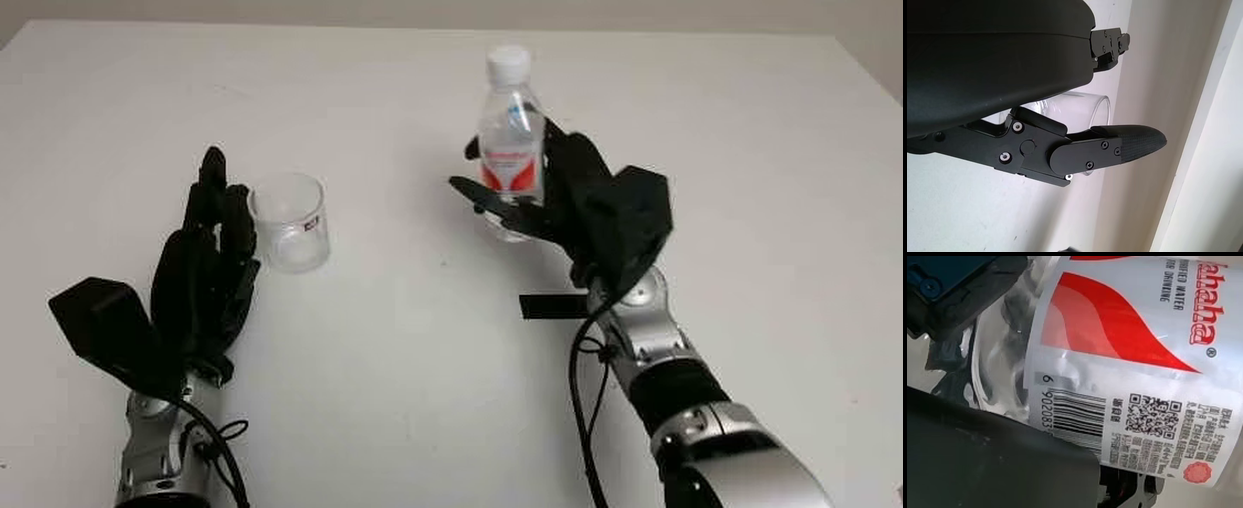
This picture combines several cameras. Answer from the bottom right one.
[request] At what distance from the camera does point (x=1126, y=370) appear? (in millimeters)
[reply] 92 millimeters
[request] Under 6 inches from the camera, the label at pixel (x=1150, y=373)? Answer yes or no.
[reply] Yes
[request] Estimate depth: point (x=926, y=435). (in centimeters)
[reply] 6.2 centimeters
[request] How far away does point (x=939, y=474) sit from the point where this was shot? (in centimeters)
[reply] 6.3 centimeters
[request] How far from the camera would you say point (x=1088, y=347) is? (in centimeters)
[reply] 9.2 centimeters
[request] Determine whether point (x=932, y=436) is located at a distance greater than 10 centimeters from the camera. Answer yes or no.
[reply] No
